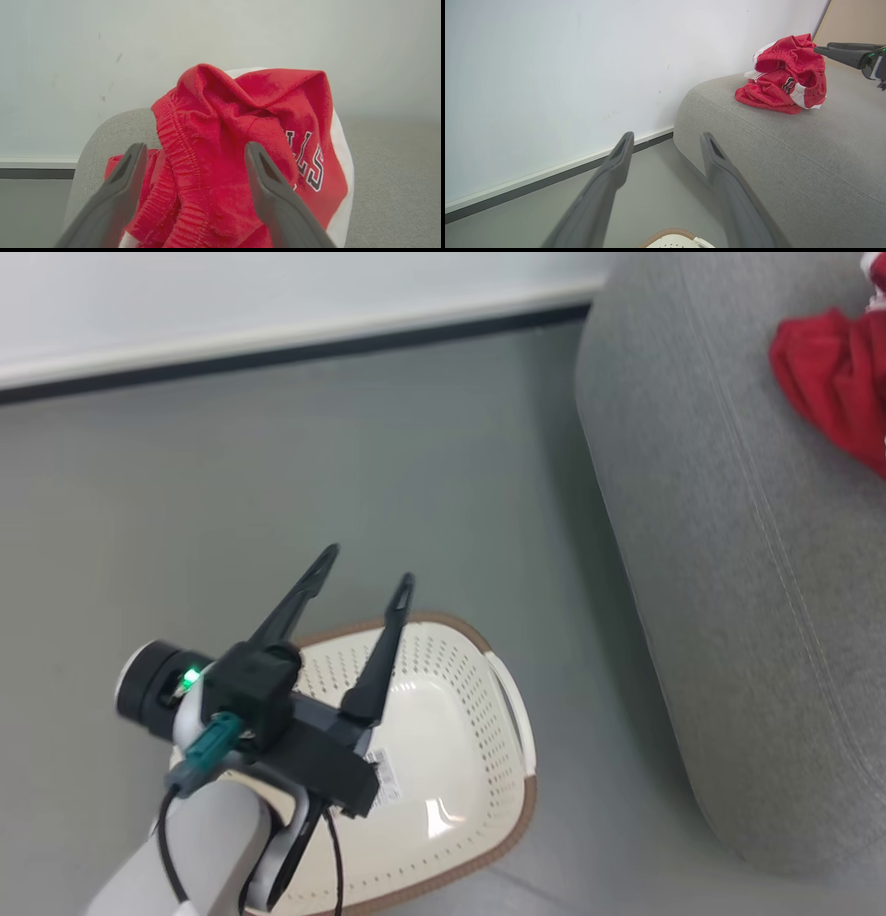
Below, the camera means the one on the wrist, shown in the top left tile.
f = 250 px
The depth of the seat at column 427, row 195 is 0.290 m.
The Euclidean distance from point column 375, row 29 to the seat at column 427, row 195 measures 0.343 m.
distance from point column 415, row 153 to point column 4, row 75 is roughly 0.711 m
In the comparison between point column 401, row 205 and point column 357, row 11, the closer to the camera is point column 401, row 205.
Comparing how far point column 415, row 153 and point column 4, row 75 are from the camera, the farther is point column 4, row 75.
The camera depth at point column 375, row 29 is 0.500 m.
